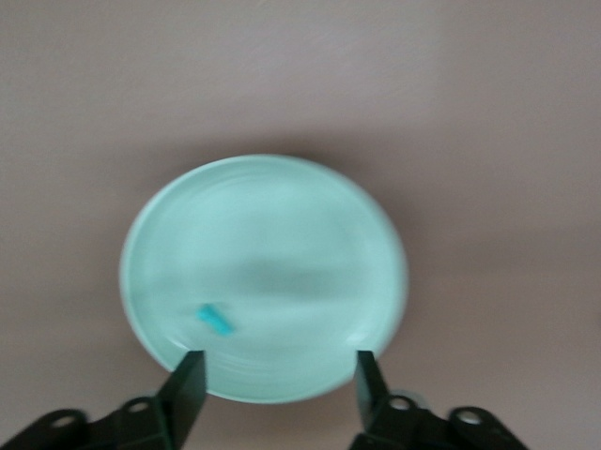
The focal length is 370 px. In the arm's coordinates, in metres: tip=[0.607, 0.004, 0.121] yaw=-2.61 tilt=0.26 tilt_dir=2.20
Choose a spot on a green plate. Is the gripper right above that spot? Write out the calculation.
Green plate: pixel (261, 262)
Going straight down, the gripper lands at: (285, 257)
Gap right in the image: about -0.018 m
Gap up in the image: about -0.005 m
Image right, in the arm's axes = (cos(yaw), sin(yaw)) = (cos(-2.61), sin(-2.61)) = (-0.862, -0.507)
Image up, in the arm's axes = (-sin(yaw), cos(yaw)) = (0.507, -0.862)
Move = gap right * image right + gap up * image up = -0.018 * (-0.862, -0.507) + (-0.005) * (0.507, -0.862) = (0.013, 0.013) m
Target = tip + move = (0.607, 0.004) + (0.013, 0.013) = (0.620, 0.017) m
Length of the move = sqrt(0.013^2 + 0.013^2) = 0.018 m
Lined up (within 0.02 m)? 0.018 < 0.02, so yes
